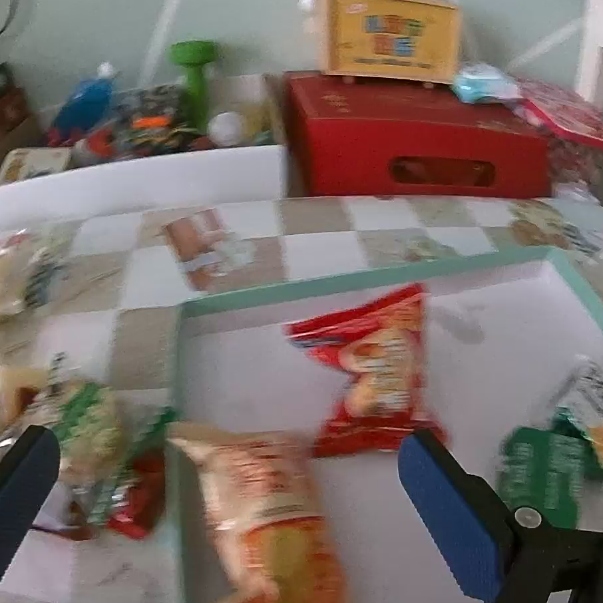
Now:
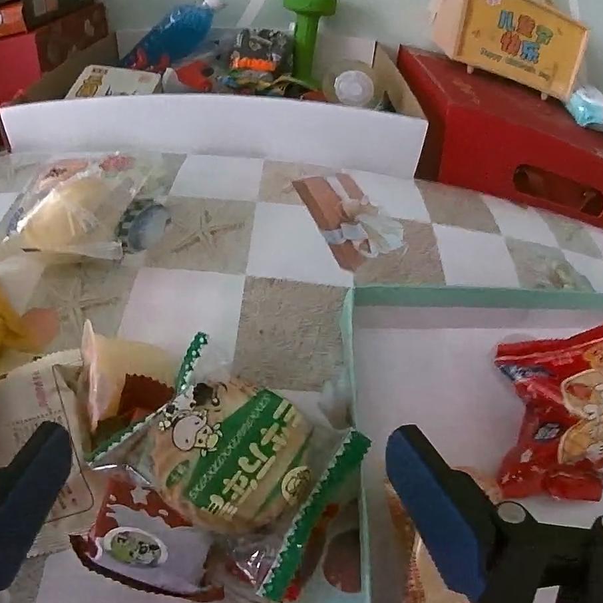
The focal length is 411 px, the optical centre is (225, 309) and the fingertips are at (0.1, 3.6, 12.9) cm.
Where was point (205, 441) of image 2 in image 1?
[51, 418]
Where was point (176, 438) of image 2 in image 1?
[35, 419]
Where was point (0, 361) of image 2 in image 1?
out of view
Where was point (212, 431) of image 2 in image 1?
[55, 412]
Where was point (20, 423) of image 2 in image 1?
out of view
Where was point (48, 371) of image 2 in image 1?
out of view
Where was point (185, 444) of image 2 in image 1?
[40, 421]
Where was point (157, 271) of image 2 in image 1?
[56, 317]
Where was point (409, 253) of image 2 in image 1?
[257, 265]
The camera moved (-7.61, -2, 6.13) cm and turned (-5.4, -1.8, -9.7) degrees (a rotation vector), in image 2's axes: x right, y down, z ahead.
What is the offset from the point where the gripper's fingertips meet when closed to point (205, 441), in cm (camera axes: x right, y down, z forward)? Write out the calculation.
Match in image 1: (51, 418)
Lens distortion: too large to triangulate
Depth by eye ~ 12.3 cm
Right of the camera = (x - centre x) * depth / focal length = (205 - 225) * 12.3 / 411 = -0.6 cm
Down from the camera = (y - centre y) * depth / focal length = (441 - 309) * 12.3 / 411 = 4.0 cm
Offset = (right, down, depth) - fingertips = (-0.6, 4.0, 12.3) - (0.1, 3.6, 12.9) = (-0.7, 0.4, -0.6) cm
Would the fingertips close on that exact spot? yes
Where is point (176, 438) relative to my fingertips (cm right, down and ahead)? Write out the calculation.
Match in image 1: (35, 419)
Lens distortion: too large to triangulate
Depth by eye ~ 12.3 cm
Right of the camera = (x - centre x) * depth / focal length = (176 - 225) * 12.3 / 411 = -1.5 cm
Down from the camera = (y - centre y) * depth / focal length = (438 - 309) * 12.3 / 411 = 3.9 cm
Offset = (right, down, depth) - fingertips = (-1.5, 3.9, 12.3) - (0.1, 3.6, 12.9) = (-1.6, 0.3, -0.6) cm
Would the fingertips close on that exact spot? yes
